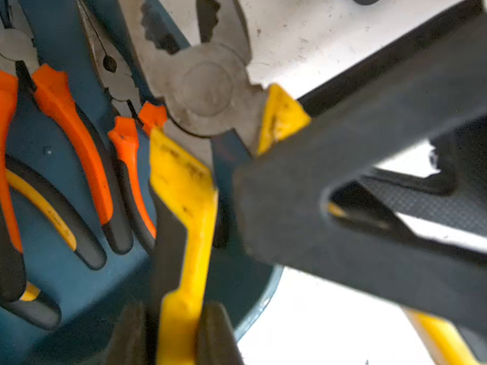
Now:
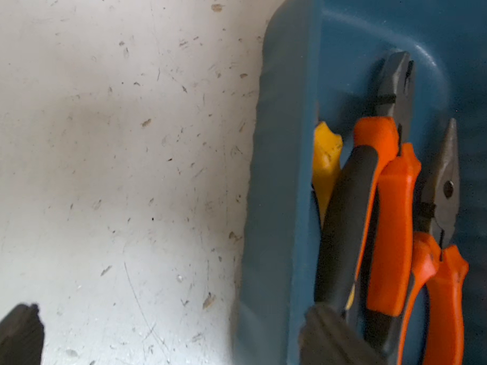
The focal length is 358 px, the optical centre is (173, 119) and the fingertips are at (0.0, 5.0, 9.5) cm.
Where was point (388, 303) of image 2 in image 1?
[103, 212]
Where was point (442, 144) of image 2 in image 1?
[84, 28]
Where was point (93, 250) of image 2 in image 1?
out of view
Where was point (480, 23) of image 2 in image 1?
out of view
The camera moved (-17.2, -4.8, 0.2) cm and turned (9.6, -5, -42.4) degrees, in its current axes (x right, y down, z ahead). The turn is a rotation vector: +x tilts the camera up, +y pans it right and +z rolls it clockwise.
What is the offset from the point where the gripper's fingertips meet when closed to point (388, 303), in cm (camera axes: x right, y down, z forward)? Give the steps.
Match in image 1: (103, 212)
Lens distortion: small
Corrected for the turn = (103, 212) rotated by (-9.6, 5, 42.4) degrees = (63, 207)
Parallax in x = 63 - 388 = -325 px
Pixels from centre = 63 - 173 = -110 px
Depth = (focal length * move right - pixels from centre * move ahead) / parallax = (358 * (-17.2) - (-110) * 0.2) / (-325) = (-6157.6 - (-22)) / (-325) = -6135.6 / (-325) = 18.9 cm
Right of the camera ≈ 11.4 cm
Down from the camera ≈ 9.1 cm
Offset = (right, down, depth) - fingertips = (11.4, 9.1, 18.9) - (0.0, 5.0, 9.5) = (11.4, 4.1, 9.4) cm
Between the fingers? no
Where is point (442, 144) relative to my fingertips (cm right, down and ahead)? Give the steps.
Match in image 1: (84, 28)
Lens distortion: small
Corrected for the turn = (84, 28) rotated by (-9.6, 5, 42.4) degrees = (176, 62)
Parallax in x = 176 - 442 = -266 px
Pixels from centre = 176 - 173 = 3 px
Depth = (focal length * move right - pixels from centre * move ahead) / parallax = (358 * (-17.2) - 3 * 0.2) / (-266) = (-6157.6 - 0.6) / (-266) = -6158.2 / (-266) = 23.2 cm
Right of the camera = (x - centre x) * depth / focal length = (442 - 173) * 23.2 / 358 = 17.4 cm
Down from the camera = (y - centre y) * depth / focal length = (144 - 119) * 23.2 / 358 = 1.6 cm
Offset = (right, down, depth) - fingertips = (17.4, 1.6, 23.2) - (0.0, 5.0, 9.5) = (17.4, -3.4, 13.7) cm
Between the fingers? no
